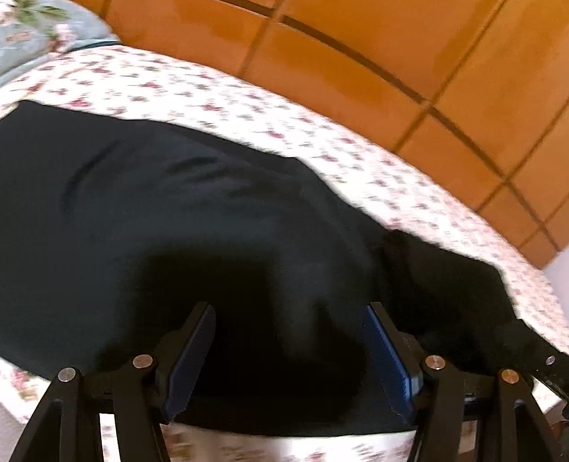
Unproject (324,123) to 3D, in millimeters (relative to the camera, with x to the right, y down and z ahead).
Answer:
(77, -208, 505)

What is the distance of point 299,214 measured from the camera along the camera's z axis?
0.218 meters

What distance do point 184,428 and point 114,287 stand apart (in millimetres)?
85

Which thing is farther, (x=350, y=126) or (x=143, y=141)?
(x=350, y=126)

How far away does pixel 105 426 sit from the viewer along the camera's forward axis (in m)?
0.087

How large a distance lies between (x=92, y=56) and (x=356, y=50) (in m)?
0.497

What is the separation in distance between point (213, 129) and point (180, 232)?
196 millimetres

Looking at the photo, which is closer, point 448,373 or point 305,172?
point 448,373

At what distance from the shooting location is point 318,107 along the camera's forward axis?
1.841ft

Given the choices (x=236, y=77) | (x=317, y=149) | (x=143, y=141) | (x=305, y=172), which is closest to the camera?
(x=143, y=141)

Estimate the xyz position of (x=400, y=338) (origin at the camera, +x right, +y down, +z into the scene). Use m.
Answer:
(0.040, 0.038, 0.085)

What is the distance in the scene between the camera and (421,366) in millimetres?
71

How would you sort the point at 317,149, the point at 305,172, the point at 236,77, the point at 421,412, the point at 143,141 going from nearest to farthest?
the point at 421,412 < the point at 143,141 < the point at 305,172 < the point at 317,149 < the point at 236,77

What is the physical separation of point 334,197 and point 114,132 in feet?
0.676

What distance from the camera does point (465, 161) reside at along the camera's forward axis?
0.617 m

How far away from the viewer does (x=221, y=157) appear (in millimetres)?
219

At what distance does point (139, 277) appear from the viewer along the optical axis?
136 millimetres

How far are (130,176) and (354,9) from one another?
1.717ft

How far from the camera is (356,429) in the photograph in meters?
0.140

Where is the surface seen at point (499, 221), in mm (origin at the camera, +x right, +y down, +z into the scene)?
(740, -32, 746)

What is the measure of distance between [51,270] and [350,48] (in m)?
0.590

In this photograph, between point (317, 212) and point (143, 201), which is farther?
point (317, 212)

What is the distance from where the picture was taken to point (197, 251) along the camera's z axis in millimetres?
164
